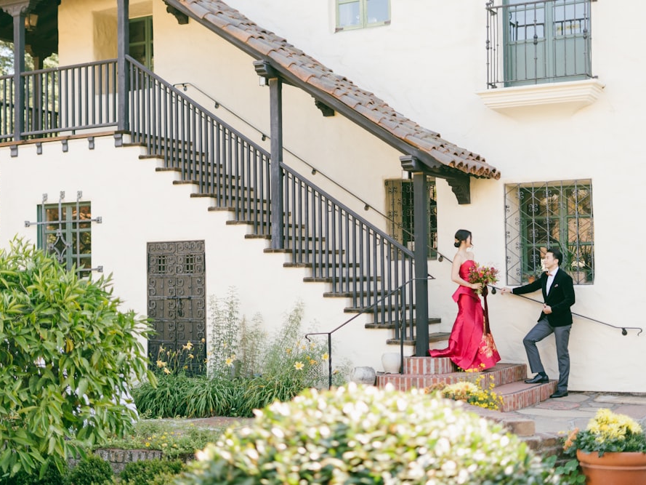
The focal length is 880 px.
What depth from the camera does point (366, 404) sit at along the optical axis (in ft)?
12.7

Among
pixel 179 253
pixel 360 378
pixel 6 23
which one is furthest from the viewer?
pixel 6 23

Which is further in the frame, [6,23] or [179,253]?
[6,23]

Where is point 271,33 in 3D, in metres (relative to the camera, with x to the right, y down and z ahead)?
(-0.72, -2.92, 12.34)

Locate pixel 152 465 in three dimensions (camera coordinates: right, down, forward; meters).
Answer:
(-1.39, 1.82, 7.21)

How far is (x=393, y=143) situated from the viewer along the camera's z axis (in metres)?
9.99

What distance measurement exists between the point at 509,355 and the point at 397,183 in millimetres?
2833

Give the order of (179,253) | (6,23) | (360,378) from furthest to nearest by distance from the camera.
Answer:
(6,23)
(179,253)
(360,378)

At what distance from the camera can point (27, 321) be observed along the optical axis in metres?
6.55

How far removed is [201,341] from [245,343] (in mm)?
636

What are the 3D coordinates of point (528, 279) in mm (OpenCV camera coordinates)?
(2603, 469, 11175)

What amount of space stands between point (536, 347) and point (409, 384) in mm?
1818

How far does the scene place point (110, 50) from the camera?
1489 cm

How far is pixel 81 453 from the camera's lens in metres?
6.91

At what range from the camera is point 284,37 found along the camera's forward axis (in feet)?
42.9

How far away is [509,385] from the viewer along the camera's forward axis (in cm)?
1021

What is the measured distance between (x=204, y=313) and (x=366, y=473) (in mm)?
8087

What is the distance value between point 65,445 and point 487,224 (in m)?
6.52

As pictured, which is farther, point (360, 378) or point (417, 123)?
point (417, 123)

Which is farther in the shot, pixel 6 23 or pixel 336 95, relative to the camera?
pixel 6 23

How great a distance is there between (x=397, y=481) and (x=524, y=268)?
8.11m

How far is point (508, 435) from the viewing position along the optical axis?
4.22m

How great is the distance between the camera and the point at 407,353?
10047mm
